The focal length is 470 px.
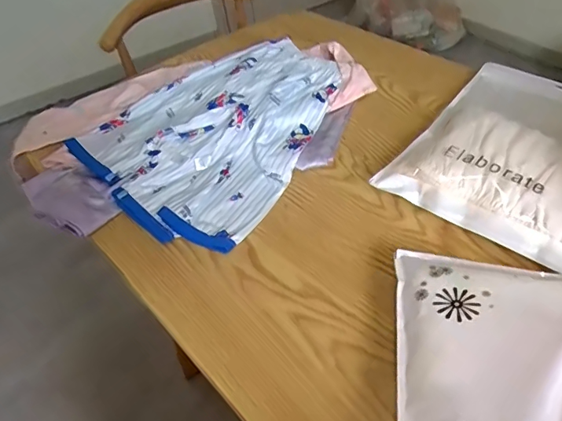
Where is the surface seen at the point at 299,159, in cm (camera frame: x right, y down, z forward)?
(2.4, -6.5, 60.0)

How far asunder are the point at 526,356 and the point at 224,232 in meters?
0.326

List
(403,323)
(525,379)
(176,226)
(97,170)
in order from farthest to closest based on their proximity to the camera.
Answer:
1. (97,170)
2. (176,226)
3. (403,323)
4. (525,379)

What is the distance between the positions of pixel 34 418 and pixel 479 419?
1.258m

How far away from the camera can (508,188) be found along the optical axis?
0.467 meters

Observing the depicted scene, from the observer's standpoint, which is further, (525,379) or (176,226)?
(176,226)

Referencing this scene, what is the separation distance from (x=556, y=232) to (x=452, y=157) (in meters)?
0.129

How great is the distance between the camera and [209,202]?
0.570 meters

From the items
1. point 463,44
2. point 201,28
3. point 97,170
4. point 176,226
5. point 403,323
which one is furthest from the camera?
point 463,44

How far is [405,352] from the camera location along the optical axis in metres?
0.359

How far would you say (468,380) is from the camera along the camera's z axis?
1.043 feet

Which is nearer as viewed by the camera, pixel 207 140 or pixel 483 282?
pixel 483 282

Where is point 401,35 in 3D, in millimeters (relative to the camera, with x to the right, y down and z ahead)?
(602, -876, 2321)

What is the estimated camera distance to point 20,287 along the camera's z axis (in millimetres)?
1498

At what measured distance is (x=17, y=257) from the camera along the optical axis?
4.871ft

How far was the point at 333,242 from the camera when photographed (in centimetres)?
51.0

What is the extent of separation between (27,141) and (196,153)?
294 millimetres

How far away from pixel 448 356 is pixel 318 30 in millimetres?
691

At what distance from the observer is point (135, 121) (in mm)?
703

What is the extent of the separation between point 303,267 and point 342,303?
2.33 inches

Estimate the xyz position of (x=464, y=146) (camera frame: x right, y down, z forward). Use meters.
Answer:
(0.204, -0.071, 0.512)

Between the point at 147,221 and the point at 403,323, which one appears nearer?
the point at 403,323

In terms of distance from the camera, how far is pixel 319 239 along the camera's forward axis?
0.515m
